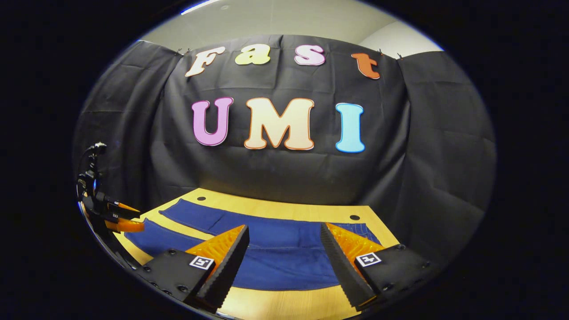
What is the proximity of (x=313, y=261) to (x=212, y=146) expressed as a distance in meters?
0.794

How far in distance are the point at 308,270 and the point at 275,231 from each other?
21.9 centimetres

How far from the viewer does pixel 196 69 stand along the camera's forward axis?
0.617 m

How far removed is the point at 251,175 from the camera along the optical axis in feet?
2.583

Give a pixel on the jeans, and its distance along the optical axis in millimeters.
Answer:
(275, 253), 348 millimeters

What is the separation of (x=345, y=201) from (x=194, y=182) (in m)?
0.969

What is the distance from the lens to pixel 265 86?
0.722 meters

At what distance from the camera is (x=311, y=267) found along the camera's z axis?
290 mm

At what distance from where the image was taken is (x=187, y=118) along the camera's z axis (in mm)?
678

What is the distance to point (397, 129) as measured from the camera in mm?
714

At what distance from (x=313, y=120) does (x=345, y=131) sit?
195 mm

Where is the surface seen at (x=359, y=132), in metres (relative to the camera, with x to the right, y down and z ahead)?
(0.442, -0.209, 0.738)

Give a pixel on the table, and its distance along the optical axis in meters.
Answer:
[275, 206], 0.692 meters

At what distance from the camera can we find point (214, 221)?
1.567 ft

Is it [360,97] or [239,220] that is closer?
[239,220]

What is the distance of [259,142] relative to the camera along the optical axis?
767 millimetres

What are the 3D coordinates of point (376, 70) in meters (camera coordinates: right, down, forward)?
(0.689, -0.784, 0.664)
